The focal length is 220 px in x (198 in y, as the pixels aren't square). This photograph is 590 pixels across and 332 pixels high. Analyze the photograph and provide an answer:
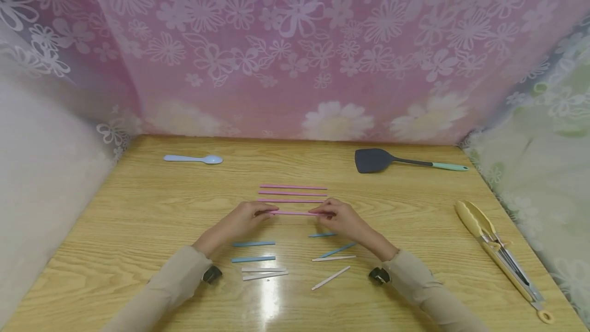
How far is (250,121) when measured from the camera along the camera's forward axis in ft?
1.885

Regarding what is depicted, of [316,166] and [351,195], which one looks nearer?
[351,195]

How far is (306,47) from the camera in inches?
15.61

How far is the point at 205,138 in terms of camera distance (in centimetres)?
68.1

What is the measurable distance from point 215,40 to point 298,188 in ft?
1.256

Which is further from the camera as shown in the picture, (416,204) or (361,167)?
(361,167)

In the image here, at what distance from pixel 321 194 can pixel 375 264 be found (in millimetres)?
200

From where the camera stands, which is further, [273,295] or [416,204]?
[416,204]

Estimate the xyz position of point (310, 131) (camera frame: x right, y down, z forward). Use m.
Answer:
(0.058, -0.106, 0.611)

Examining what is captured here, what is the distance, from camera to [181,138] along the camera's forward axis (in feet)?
2.204

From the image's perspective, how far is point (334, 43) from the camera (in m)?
0.396

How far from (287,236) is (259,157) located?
0.265 meters

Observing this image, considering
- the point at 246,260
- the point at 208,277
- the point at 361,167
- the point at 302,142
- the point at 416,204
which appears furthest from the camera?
the point at 302,142

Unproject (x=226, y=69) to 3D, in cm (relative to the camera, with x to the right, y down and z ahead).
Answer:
(-12.2, -21.2, 43.6)

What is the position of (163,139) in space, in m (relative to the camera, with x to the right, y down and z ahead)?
(-0.378, -0.089, 0.667)

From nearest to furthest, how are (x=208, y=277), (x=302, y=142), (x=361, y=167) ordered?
(x=208, y=277), (x=361, y=167), (x=302, y=142)

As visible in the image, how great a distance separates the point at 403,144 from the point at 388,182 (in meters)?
0.189

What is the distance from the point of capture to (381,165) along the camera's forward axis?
614mm

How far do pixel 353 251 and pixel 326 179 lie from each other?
200 millimetres

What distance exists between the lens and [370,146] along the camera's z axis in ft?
2.245

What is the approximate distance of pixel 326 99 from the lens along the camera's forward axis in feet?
1.679

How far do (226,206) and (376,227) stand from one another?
351 millimetres

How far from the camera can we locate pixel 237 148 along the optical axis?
2.149 feet
